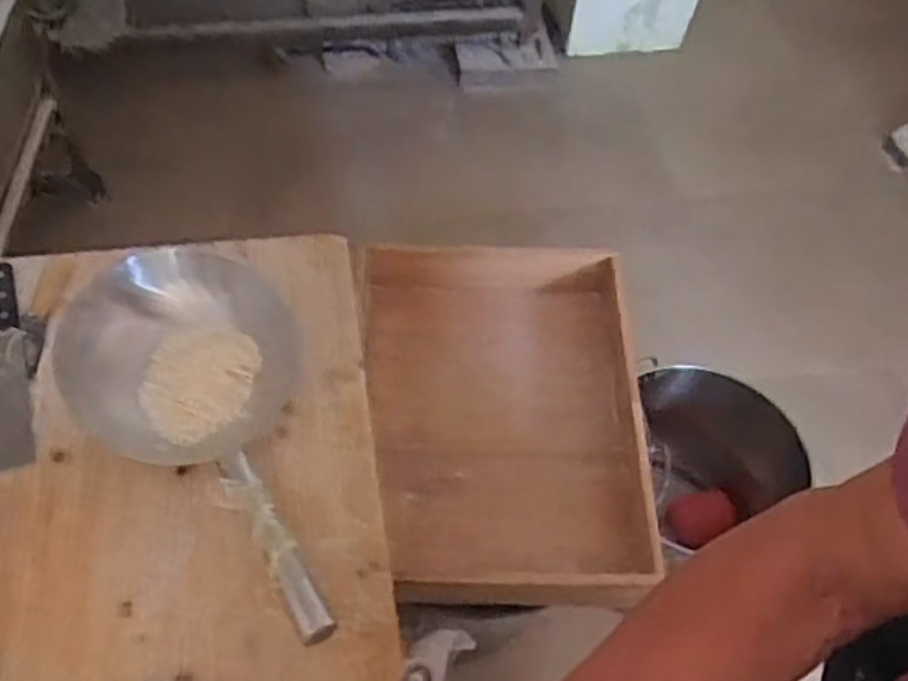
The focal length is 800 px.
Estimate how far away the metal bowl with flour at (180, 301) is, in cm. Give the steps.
Edges: (50, 353), (301, 353)
Actual span ≈ 26.4 cm
Span in the image = 301 − 50 = 251 px
Distance = focal length × actual span ÷ span in the image = 800 × 26.4 ÷ 251 = 84.1 cm
